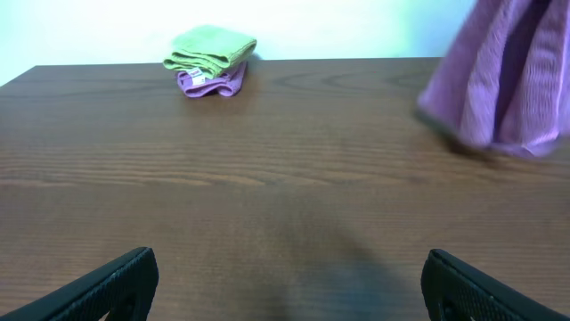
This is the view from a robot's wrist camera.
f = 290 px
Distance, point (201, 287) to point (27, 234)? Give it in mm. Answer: Approximately 194mm.
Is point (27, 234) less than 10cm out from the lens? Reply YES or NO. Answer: NO
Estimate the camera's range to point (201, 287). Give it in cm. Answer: Approximately 23.8cm.
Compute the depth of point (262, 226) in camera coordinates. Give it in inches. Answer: Roughly 11.2in from the viewpoint.
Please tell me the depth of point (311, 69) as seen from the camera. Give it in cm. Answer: Point (311, 69) sits about 54.9cm away.
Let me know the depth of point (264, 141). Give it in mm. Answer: About 384mm.
